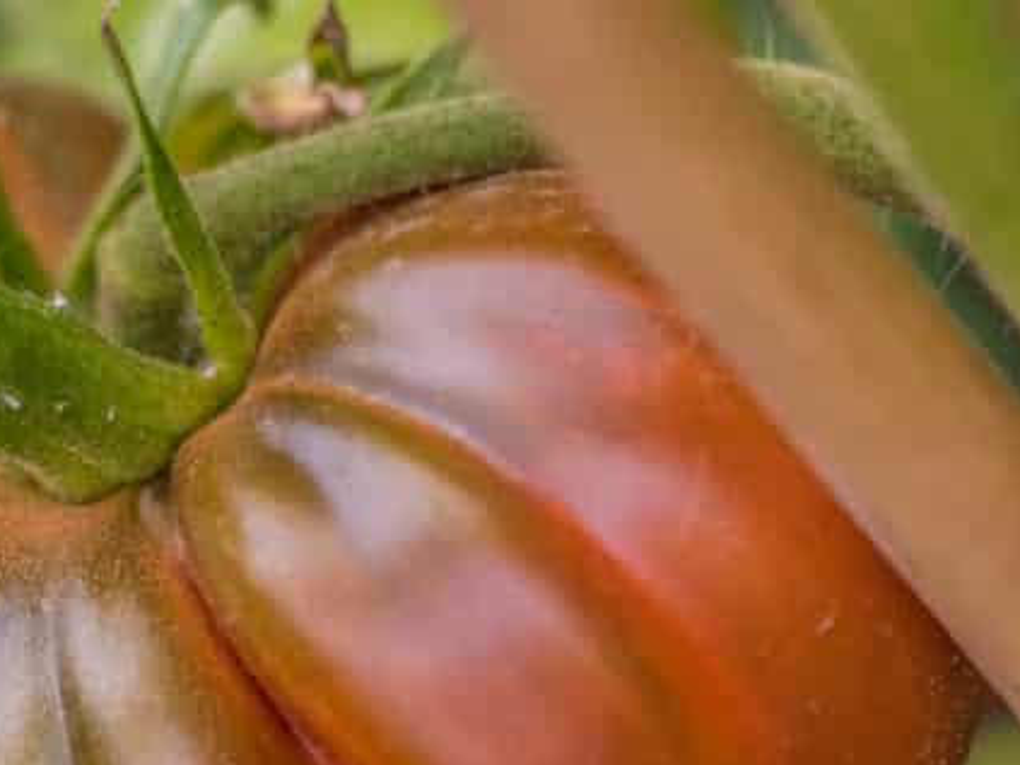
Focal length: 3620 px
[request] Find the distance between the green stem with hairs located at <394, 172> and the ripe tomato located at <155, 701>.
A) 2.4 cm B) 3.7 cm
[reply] B) 3.7 cm
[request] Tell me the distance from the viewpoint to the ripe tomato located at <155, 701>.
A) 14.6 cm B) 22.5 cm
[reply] B) 22.5 cm
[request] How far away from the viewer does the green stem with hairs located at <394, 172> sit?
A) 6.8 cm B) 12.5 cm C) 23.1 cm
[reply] C) 23.1 cm
